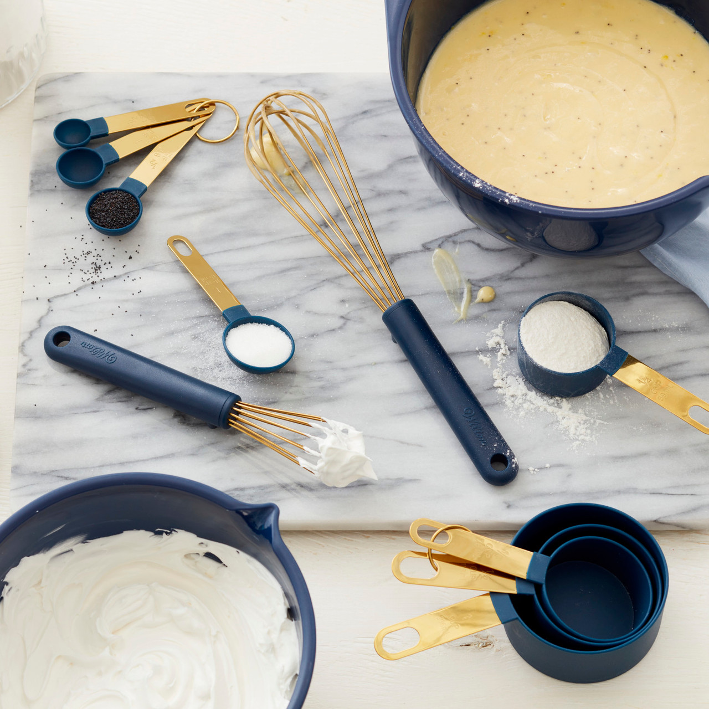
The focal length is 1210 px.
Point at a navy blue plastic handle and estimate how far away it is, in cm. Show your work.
Position in the image: (139, 375)
Edges: (45, 337), (228, 412)
Apparent size = √((228 - 45)² + (412 - 337)²) = 198 px
True size ≈ 11.0 cm
Depth = focal length × true size / apparent size = 1210 × 11.0 / 198 = 67.2 cm
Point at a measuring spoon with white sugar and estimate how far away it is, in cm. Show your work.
Position in the image: (242, 325)
Edges: (171, 236), (279, 368)
Apparent size = √((279 - 171)² + (368 - 236)²) = 171 px
True size ≈ 9.7 cm
Depth = focal length × true size / apparent size = 1210 × 9.7 / 171 = 68.6 cm
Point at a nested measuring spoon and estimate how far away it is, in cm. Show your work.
Position in the image: (124, 121)
Edges: (54, 137), (212, 103)
Apparent size = √((212 - 54)² + (137 - 103)²) = 162 px
True size ≈ 9.8 cm
Depth = focal length × true size / apparent size = 1210 × 9.8 / 162 = 73.2 cm
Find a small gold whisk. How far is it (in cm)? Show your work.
Position in the image: (323, 164)
Edges: (263, 99), (508, 482)
Apparent size = √((508 - 263)² + (482 - 99)²) = 455 px
True size ≈ 27.0 cm
Depth = focal length × true size / apparent size = 1210 × 27.0 / 455 = 71.8 cm
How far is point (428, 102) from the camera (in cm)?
66.7
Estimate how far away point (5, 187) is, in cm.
73.8
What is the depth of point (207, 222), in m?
0.721
